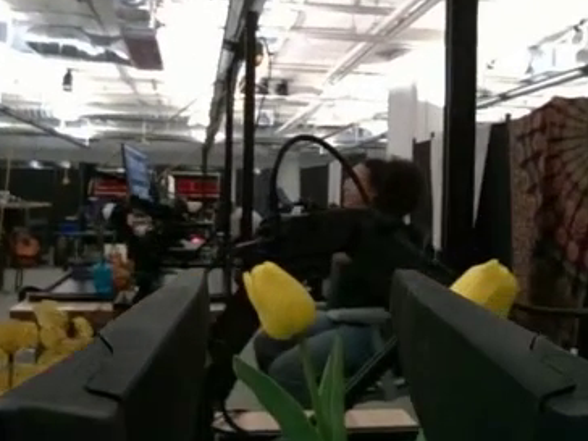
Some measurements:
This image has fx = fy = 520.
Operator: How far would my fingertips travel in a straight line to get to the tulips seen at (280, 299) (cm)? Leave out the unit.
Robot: 18
